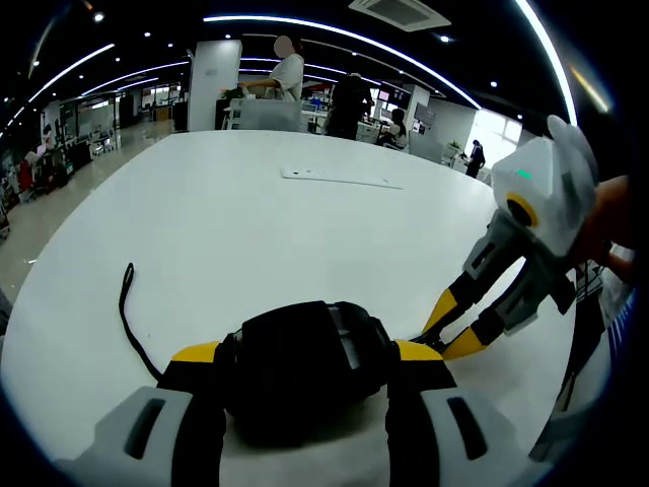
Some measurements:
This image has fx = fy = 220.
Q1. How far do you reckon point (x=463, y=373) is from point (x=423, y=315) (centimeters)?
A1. 7.8

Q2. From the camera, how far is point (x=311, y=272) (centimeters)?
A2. 21.2

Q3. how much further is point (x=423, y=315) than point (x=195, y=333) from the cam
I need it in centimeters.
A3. 5.5

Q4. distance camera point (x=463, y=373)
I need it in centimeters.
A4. 13.7

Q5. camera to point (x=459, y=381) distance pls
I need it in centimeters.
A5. 13.1

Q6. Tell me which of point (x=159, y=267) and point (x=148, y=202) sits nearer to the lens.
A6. point (x=159, y=267)

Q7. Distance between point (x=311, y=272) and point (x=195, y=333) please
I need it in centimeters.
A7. 12.4

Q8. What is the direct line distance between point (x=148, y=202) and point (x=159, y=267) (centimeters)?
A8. 16.5

